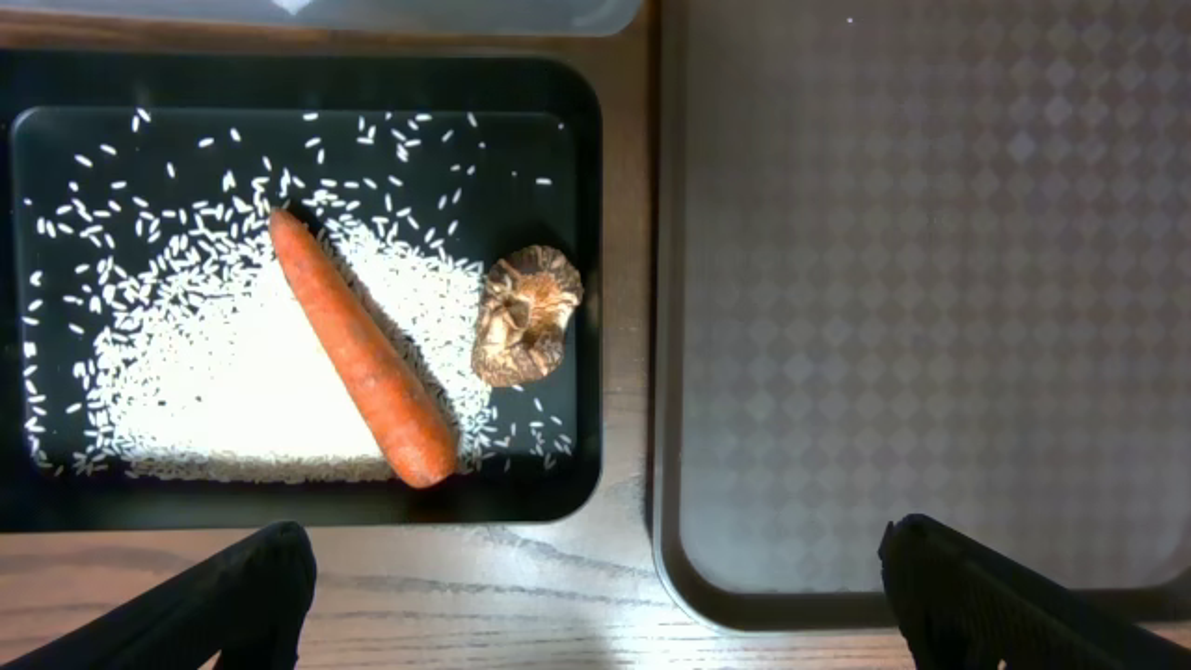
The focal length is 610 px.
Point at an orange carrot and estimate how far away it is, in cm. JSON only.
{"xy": [395, 402], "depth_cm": 25.3}
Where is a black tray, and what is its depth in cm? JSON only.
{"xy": [60, 82], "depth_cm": 25.2}
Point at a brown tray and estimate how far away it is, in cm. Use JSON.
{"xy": [923, 244], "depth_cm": 28.7}
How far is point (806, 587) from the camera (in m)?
0.294
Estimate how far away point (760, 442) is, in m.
0.289
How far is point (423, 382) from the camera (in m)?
0.279
